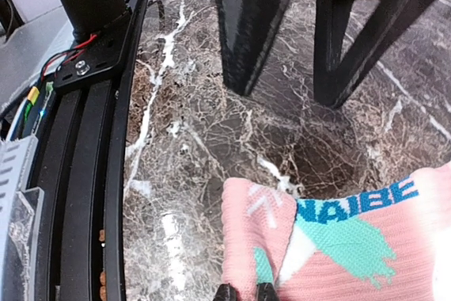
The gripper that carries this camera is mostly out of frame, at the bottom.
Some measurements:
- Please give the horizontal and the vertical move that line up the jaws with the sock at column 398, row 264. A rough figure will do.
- right by 6 centimetres and up by 1 centimetre
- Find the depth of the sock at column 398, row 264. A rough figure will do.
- approximately 9 centimetres
